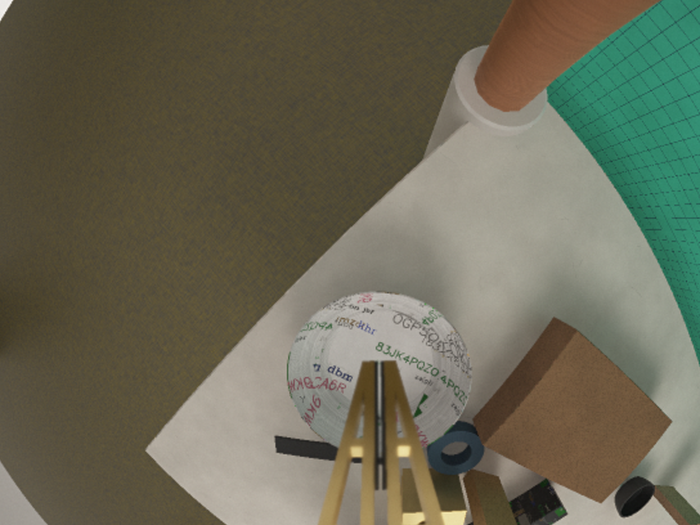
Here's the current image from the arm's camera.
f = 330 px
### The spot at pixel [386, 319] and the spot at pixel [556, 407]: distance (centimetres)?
around 17.7 cm

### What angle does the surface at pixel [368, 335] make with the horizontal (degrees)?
around 0 deg

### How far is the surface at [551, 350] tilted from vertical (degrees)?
around 0 deg

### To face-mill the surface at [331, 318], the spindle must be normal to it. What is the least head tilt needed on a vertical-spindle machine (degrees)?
around 54 deg

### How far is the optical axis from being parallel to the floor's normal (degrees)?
around 9 deg

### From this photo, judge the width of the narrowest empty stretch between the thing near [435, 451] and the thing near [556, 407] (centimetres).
around 0.6 cm

